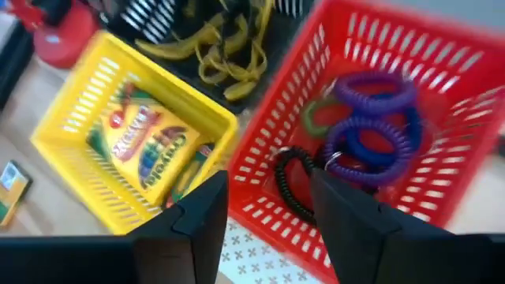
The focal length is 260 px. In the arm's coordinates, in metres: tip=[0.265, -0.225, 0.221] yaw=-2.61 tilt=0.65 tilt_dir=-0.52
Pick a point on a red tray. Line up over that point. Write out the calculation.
Red tray: pixel (410, 118)
Going straight down, the gripper lands at: (306, 187)
Offset right in the picture ~ 0.071 m
Offset up in the picture ~ 0.044 m
Picture right, in the arm's axes = (cos(yaw), sin(yaw)) = (cos(-2.61), sin(-2.61)) = (-0.862, -0.507)
Picture up, in the arm's axes = (-sin(yaw), cos(yaw)) = (0.507, -0.862)
Move = offset right * picture right + offset up * picture up = 0.071 * (-0.862, -0.507) + 0.044 * (0.507, -0.862) = (-0.039, -0.074) m
New position = tip + move = (0.265, -0.225) + (-0.039, -0.074) = (0.226, -0.299) m
Length of the move = sqrt((-0.039)**2 + (-0.074)**2) = 0.084 m
Lined up before moving (within 0.02 m)? 0.084 >= 0.02, so no
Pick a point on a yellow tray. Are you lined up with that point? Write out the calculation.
Yellow tray: pixel (127, 142)
Going straight down, the gripper lands at: (306, 187)
Offset right in the picture ~ -0.148 m
Offset up in the picture ~ 0.037 m
Picture right, in the arm's axes = (cos(yaw), sin(yaw)) = (cos(-2.61), sin(-2.61)) = (-0.862, -0.507)
Picture up, in the arm's axes = (-sin(yaw), cos(yaw)) = (0.507, -0.862)
Move = offset right * picture right + offset up * picture up = -0.148 * (-0.862, -0.507) + 0.037 * (0.507, -0.862) = (0.146, 0.043) m
New position = tip + move = (0.265, -0.225) + (0.146, 0.043) = (0.411, -0.182) m
Length of the move = sqrt(0.146**2 + 0.043**2) = 0.152 m
Lined up (within 0.02 m)? 0.152 >= 0.02, so no
